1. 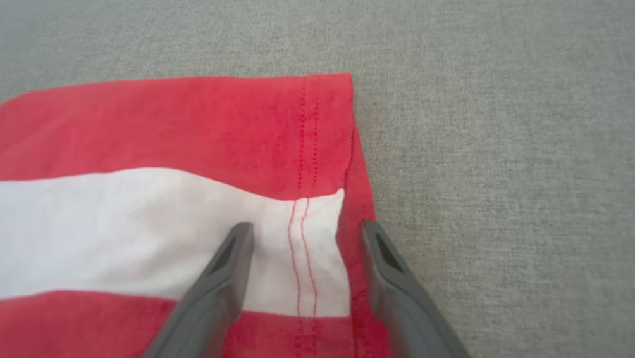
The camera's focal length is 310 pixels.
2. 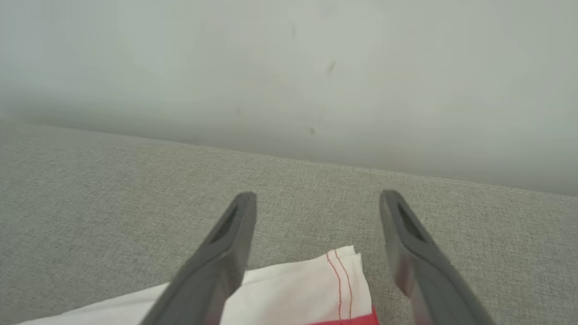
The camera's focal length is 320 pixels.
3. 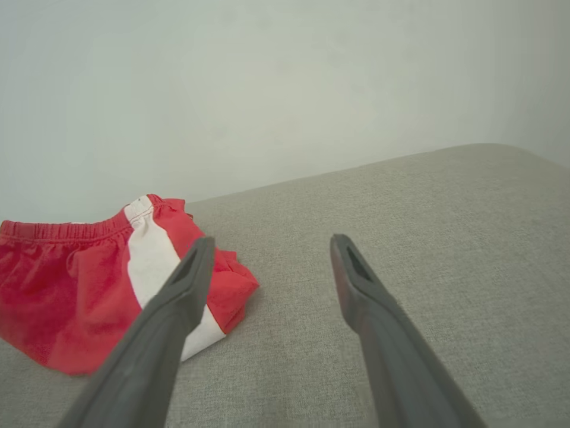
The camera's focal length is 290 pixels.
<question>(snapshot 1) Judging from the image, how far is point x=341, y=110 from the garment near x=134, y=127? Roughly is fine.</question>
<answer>9 centimetres</answer>
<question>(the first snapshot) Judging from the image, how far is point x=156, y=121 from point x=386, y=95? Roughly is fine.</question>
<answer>10 centimetres</answer>
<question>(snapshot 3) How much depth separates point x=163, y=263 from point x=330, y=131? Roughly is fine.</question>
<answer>38 centimetres</answer>
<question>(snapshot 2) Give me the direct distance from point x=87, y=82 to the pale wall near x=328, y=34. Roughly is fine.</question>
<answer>32 centimetres</answer>
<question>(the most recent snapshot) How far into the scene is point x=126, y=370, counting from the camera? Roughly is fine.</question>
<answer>6 centimetres</answer>
